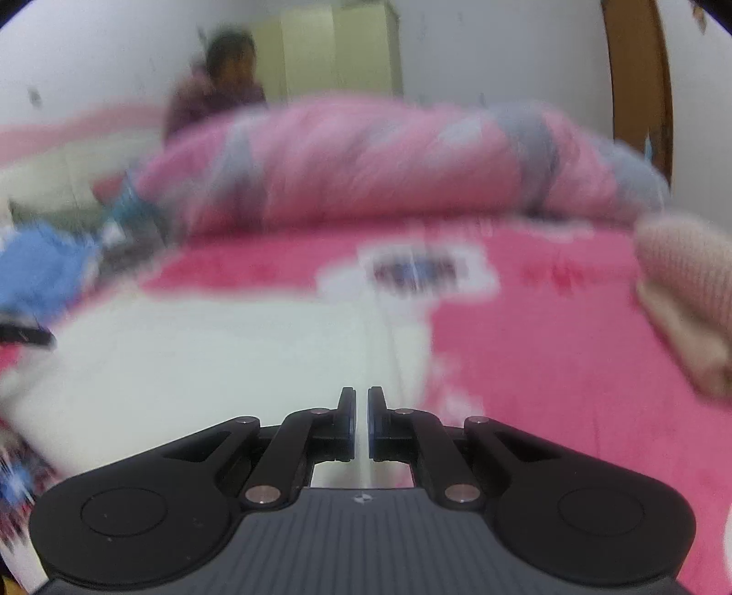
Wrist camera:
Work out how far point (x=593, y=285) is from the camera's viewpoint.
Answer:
about 39.2cm
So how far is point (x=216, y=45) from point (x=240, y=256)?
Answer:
about 84.8cm
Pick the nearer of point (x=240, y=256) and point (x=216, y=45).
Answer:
point (x=240, y=256)
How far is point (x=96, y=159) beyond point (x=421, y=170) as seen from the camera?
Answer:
about 37.9cm
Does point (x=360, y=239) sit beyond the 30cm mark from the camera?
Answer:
yes
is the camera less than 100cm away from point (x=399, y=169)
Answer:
yes
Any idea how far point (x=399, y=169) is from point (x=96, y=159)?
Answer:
about 125.8cm
